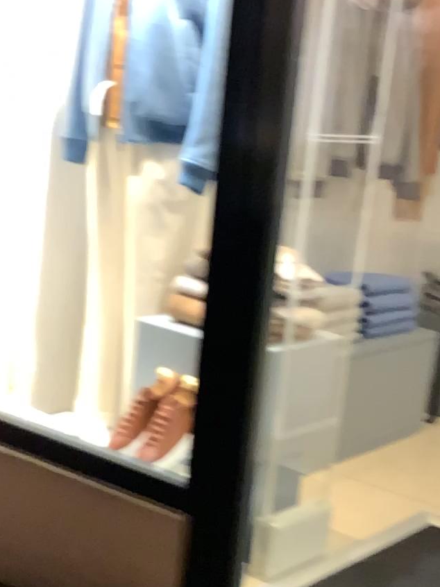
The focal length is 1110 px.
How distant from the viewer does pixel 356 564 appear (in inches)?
126

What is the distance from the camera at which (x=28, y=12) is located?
323cm

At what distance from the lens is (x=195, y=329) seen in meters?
3.10

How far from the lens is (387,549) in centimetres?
337

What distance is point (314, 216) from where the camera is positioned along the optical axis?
149 inches

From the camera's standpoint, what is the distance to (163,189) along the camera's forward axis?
3.08 m

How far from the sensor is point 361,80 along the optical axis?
3.60 meters

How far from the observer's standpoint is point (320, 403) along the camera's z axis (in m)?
2.97
